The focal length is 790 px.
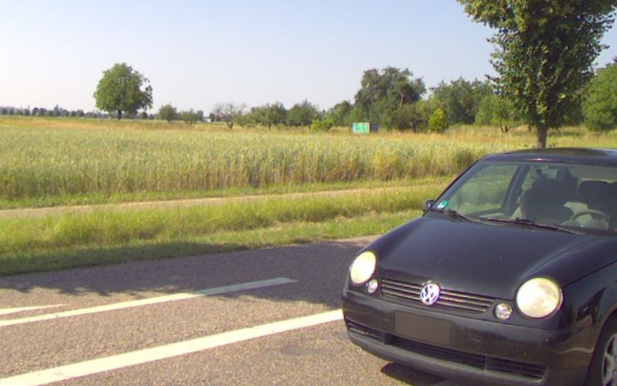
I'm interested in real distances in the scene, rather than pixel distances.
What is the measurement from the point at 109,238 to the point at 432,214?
7.12m

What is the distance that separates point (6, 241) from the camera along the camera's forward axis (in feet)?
33.9

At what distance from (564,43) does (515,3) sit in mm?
1575

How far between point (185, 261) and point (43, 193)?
28.8 ft

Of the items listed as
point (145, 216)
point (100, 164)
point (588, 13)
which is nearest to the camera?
point (145, 216)

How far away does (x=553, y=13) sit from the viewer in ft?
68.1

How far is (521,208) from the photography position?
6.47 m

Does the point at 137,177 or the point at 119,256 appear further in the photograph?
the point at 137,177

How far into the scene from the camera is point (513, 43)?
71.8 feet

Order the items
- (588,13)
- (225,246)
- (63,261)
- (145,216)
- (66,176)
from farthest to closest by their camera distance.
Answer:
(588,13) → (66,176) → (145,216) → (225,246) → (63,261)

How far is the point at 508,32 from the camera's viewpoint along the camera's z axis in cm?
2138

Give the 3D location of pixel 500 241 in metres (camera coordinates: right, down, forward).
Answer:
(1.11, 0.27, 4.89)

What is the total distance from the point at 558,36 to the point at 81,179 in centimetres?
1250

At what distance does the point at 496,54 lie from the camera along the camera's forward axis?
2304cm

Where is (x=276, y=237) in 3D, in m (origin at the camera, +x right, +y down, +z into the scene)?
(-0.48, 0.61, 11.39)

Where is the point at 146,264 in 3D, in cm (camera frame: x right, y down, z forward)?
(-188, 80, 896)

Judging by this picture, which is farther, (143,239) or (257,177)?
(257,177)

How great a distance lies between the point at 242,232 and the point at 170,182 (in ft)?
23.0

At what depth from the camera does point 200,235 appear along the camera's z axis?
12.9m

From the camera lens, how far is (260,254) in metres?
9.92

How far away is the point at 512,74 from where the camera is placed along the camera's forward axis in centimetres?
2204

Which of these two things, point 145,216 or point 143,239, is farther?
point 145,216

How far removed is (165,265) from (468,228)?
4520mm
